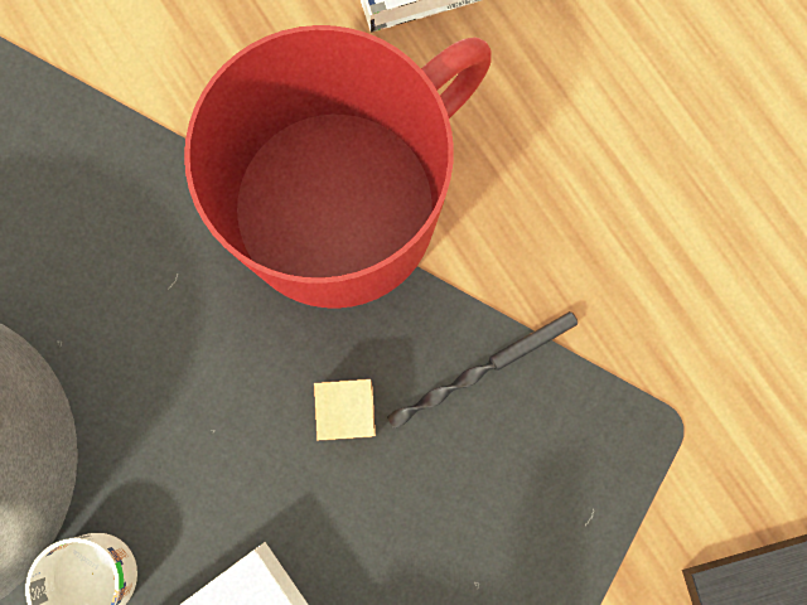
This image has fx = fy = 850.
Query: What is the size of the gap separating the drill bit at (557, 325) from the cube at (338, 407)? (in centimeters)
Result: 0.5
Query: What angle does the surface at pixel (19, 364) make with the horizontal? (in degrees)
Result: 90
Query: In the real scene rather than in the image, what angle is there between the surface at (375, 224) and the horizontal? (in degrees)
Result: 0
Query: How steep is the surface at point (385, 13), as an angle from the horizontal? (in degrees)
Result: 85
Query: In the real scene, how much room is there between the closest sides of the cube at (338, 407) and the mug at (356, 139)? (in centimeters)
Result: 3.2
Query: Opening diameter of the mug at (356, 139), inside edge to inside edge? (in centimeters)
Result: 8.9
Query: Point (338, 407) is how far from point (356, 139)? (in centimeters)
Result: 11.8
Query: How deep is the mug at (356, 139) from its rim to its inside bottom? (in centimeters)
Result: 7.2
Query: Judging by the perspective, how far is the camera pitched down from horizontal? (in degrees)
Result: 81
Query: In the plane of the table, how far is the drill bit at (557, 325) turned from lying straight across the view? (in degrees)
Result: 30
